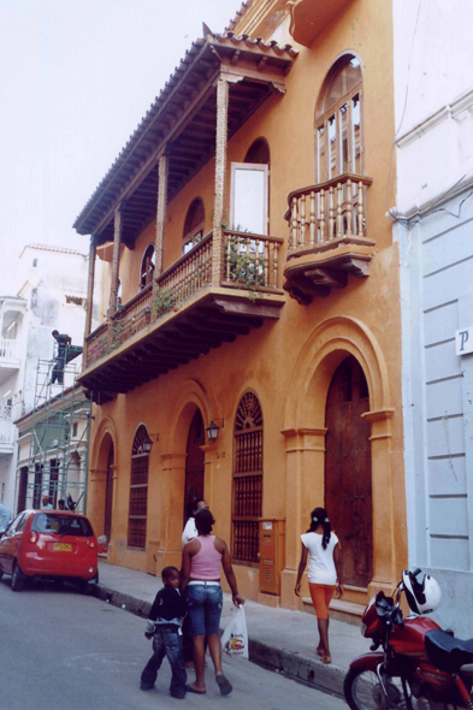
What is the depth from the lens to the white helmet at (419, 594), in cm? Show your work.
Edges: (418, 568), (418, 615)
True span across the line of sight ≈ 33.3 cm
Apparent span = 615 − 568 = 47 px
Focal length ≈ 760 px
Distance from the camera = focal length × true span / apparent span = 760 × 33.3 / 47 = 538.5 cm
